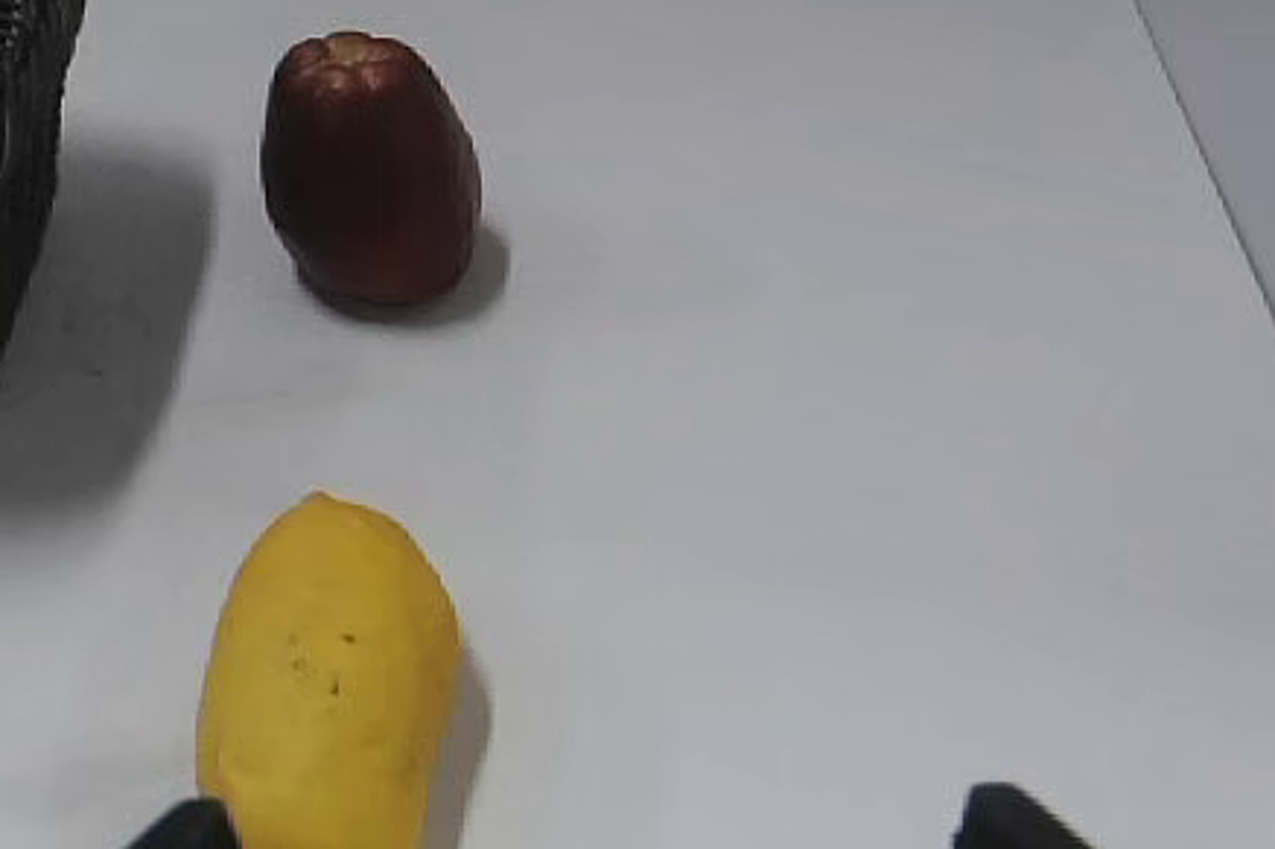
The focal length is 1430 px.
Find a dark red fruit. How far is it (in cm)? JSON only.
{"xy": [369, 170], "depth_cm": 46.8}
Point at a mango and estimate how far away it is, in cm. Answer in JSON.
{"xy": [331, 707], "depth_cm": 34.4}
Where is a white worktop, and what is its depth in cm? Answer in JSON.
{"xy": [850, 497], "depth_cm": 45.6}
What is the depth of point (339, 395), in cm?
48.7
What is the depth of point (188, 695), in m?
0.408
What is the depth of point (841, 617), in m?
0.426
